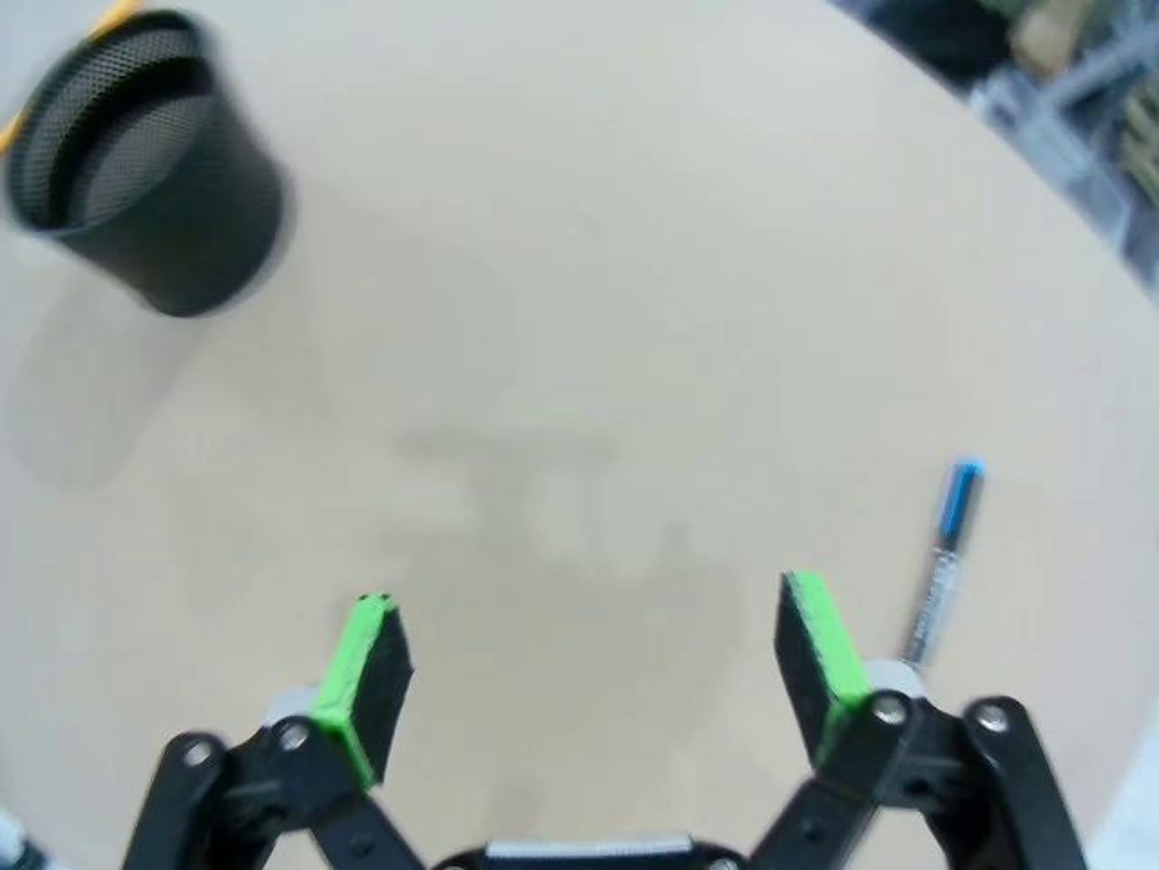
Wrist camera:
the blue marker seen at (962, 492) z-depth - 27.7 cm
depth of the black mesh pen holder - 19.9 cm
